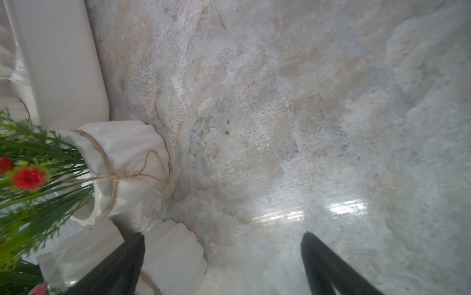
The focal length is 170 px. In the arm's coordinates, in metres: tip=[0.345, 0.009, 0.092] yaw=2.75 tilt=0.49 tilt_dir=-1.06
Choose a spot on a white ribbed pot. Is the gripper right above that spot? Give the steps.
White ribbed pot: pixel (126, 139)
Spot straight below the gripper: (260, 184)
Gap right in the picture: about -0.132 m
Gap up in the picture: about 0.044 m
Picture right, in the arm's axes = (cos(yaw), sin(yaw)) = (cos(2.75), sin(2.75)) = (-0.924, 0.382)
Picture up, in the arm's axes = (-sin(yaw), cos(yaw)) = (-0.382, -0.924)
Move = gap right * picture right + gap up * picture up = -0.132 * (-0.924, 0.382) + 0.044 * (-0.382, -0.924) = (0.105, -0.091) m
New position = tip + move = (0.345, 0.009) + (0.105, -0.091) = (0.450, -0.082) m
Distance to move = sqrt(0.105^2 + (-0.091)^2) = 0.139 m
Lined up (within 0.02 m)? 0.139 >= 0.02, so no
